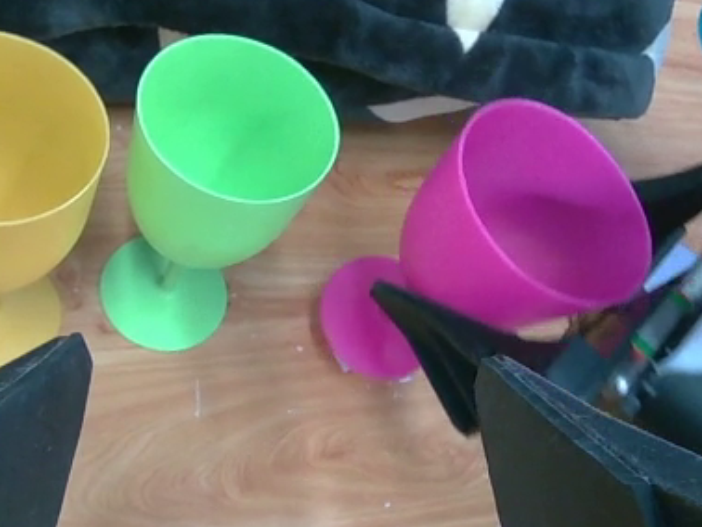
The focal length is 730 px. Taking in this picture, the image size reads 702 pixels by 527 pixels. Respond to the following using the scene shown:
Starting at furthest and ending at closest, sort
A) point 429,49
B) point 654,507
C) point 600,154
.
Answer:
point 429,49
point 600,154
point 654,507

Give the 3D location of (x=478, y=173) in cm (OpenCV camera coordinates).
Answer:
(5.4, -3.8, 31.6)

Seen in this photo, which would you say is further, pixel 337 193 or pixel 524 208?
pixel 337 193

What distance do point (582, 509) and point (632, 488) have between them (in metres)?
0.016

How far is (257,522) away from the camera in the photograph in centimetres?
38.0

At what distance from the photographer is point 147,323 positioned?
0.403 meters

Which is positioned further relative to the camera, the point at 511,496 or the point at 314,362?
the point at 314,362

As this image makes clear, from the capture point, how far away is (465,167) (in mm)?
309

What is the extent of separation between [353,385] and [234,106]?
190mm

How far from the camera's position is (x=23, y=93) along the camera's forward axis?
11.03 inches

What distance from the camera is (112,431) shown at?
1.215ft

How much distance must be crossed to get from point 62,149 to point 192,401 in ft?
0.539

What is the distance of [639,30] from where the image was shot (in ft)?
1.466

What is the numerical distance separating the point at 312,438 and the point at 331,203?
0.545 ft

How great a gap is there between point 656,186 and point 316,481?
0.232m

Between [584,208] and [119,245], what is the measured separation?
0.844 ft

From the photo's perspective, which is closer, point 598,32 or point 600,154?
point 600,154

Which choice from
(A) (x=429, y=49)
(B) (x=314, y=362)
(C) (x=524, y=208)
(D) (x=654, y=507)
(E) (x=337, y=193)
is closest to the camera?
(D) (x=654, y=507)

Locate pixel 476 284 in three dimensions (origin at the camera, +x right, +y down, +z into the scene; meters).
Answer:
(0.048, 0.008, 0.286)

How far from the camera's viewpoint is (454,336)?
0.300m

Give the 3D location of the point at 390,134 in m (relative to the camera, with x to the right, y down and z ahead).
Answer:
(0.029, -0.097, 0.553)

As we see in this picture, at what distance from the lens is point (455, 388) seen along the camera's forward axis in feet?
1.066

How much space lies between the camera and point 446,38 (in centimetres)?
40.9
